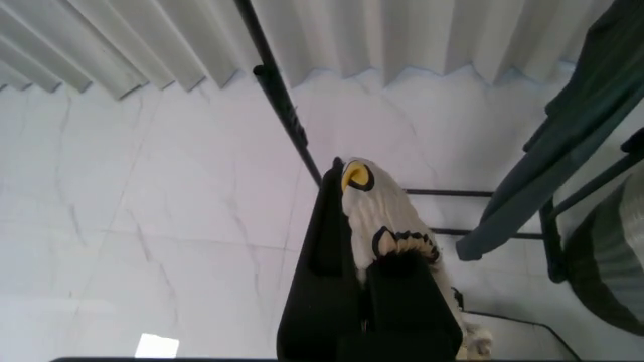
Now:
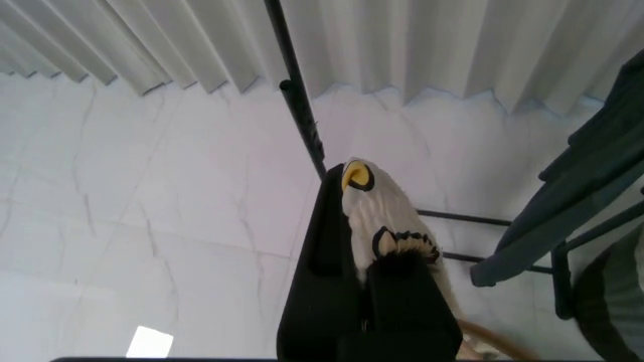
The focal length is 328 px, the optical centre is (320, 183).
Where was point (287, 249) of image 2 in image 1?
[281, 241]
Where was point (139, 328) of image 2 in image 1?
[143, 335]
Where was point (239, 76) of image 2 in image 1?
[217, 71]
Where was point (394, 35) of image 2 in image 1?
[369, 16]
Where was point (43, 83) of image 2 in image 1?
[15, 97]
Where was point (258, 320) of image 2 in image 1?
[258, 313]
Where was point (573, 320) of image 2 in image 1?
[566, 282]
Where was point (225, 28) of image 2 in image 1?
[197, 23]
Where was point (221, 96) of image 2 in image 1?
[201, 93]
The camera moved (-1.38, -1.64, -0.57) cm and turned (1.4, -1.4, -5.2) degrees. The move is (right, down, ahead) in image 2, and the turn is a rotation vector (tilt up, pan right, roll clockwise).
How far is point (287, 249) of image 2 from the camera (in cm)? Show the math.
In image 1: (281, 241)
Lens distortion: small
Corrected for the turn = (281, 241) rotated by (-1.4, 1.4, 5.2) degrees = (283, 246)
Disparity in x = 283 - 287 = -4 px, too small to triangulate
Estimated depth ~ 123.5 cm
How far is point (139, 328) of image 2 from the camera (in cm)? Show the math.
In image 1: (143, 335)
Lens distortion: small
Corrected for the turn = (143, 335) rotated by (-1.4, 1.4, 5.2) degrees = (138, 326)
Disparity in y = 326 - 328 = -2 px, too small to triangulate
Estimated depth ~ 119.5 cm
